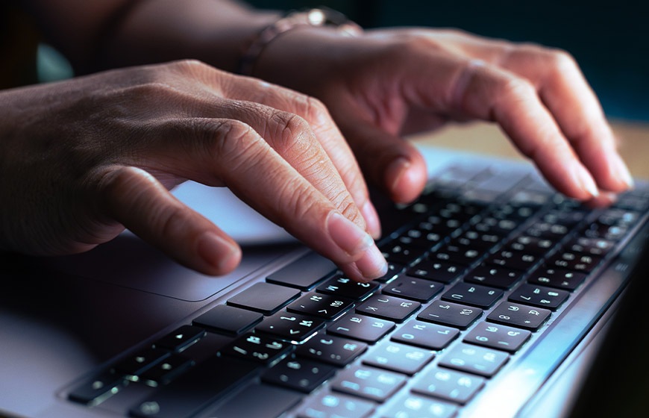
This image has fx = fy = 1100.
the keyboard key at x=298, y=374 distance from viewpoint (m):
0.269
